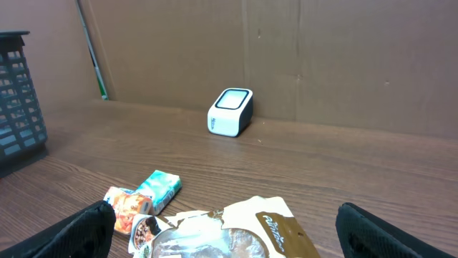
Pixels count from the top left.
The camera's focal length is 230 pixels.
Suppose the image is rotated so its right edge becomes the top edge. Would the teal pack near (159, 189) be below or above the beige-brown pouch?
Below
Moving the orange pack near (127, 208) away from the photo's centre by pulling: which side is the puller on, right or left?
Left
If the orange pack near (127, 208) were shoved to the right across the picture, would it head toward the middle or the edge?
The middle
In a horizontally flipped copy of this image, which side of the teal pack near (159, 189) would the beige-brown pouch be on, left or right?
Left
